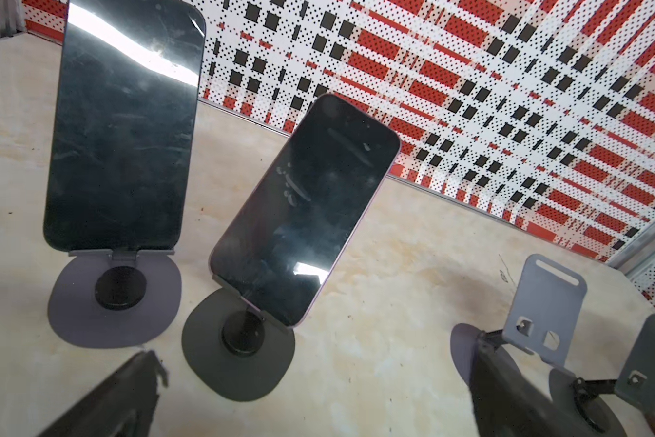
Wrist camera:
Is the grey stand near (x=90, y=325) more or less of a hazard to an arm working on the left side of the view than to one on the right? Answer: More.
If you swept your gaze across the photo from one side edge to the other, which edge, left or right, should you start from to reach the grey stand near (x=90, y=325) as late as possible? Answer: Right.
